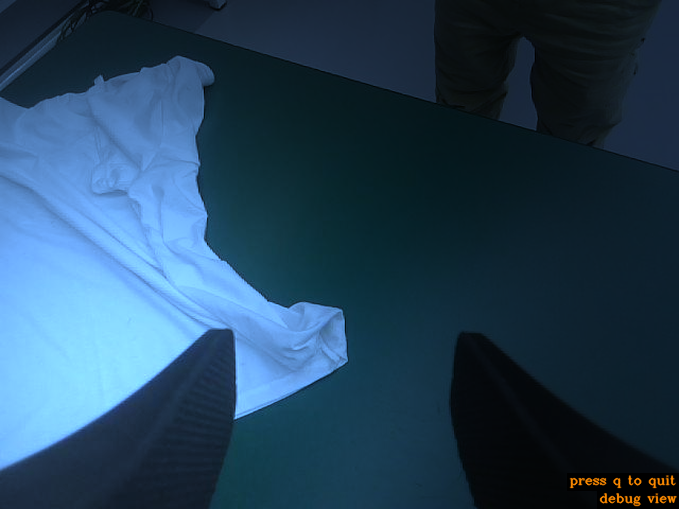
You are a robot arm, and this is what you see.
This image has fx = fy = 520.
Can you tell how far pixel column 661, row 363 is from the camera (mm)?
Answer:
Roughly 482 millimeters from the viewpoint.
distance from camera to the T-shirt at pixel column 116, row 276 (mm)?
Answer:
Depth: 599 millimeters.
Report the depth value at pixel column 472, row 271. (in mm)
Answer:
The camera is 556 millimeters from pixel column 472, row 271.
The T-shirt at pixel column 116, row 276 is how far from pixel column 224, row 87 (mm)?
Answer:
Roughly 325 millimeters in a straight line.
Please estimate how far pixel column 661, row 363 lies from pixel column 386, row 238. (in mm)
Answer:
About 286 millimeters apart.
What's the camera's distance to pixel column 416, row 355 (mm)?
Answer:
511 millimeters, roughly.
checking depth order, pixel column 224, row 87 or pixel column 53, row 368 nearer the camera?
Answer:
It's pixel column 53, row 368.
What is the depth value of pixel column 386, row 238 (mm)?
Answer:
Looks like 591 millimeters.
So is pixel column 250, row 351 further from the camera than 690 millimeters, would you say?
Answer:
no
